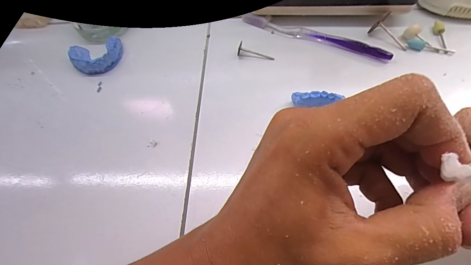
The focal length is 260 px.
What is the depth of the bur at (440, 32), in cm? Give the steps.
Endpoints: (439, 20), (442, 47)
Real size ≈ 3.2 cm
Size in pixels = √((442 − 439)² + (47 − 20)²) = 27 px
Depth = focal length × real size / size in pixels = 260 × 3.2 / 27 = 30.8 cm
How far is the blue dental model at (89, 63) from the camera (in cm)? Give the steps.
Endpoints: (69, 60), (123, 47)
Real size ≈ 6.8 cm
Size in pixels = √((123 − 69)² + (60 − 47)²) = 56 px
Depth = focal length × real size / size in pixels = 260 × 6.8 / 56 = 31.6 cm
